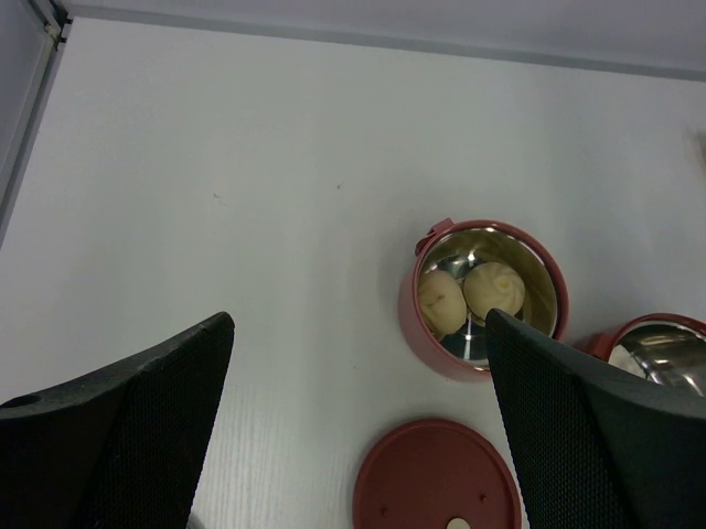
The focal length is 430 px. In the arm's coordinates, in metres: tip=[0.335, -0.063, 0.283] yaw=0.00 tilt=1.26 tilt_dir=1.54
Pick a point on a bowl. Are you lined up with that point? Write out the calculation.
Bowl: pixel (455, 247)
Spot straight below the gripper: (327, 393)
Error right in the picture ≈ 0.116 m
Error up in the picture ≈ 0.131 m
Picture right, in the arm's axes = (cos(yaw), sin(yaw)) = (cos(0.00), sin(0.00)) = (1.000, 0.000)
Picture up, in the arm's axes = (-sin(yaw), cos(yaw)) = (0.000, 1.000)
Move = error right * picture right + error up * picture up = 0.116 * (1.000, 0.000) + 0.131 * (0.000, 1.000) = (0.116, 0.131) m
New position = tip + move = (0.335, -0.063) + (0.116, 0.131) = (0.451, 0.068) m
Distance to move = sqrt(0.116^2 + 0.131^2) = 0.175 m
Lined up (within 0.02 m)? 0.175 >= 0.02, so no
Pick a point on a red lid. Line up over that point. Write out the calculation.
Red lid: pixel (432, 474)
Spot straight below the gripper: (327, 393)
Error right in the picture ≈ 0.095 m
Error up in the picture ≈ -0.069 m
Picture right, in the arm's axes = (cos(yaw), sin(yaw)) = (cos(0.00), sin(0.00)) = (1.000, 0.000)
Picture up, in the arm's axes = (-sin(yaw), cos(yaw)) = (0.000, 1.000)
Move = error right * picture right + error up * picture up = 0.095 * (1.000, 0.000) + (-0.069) * (0.000, 1.000) = (0.095, -0.069) m
New position = tip + move = (0.335, -0.063) + (0.095, -0.069) = (0.430, -0.132) m
Distance to move = sqrt(0.095^2 + (-0.069)^2) = 0.117 m
Lined up before moving (within 0.02 m)? 0.117 >= 0.02, so no
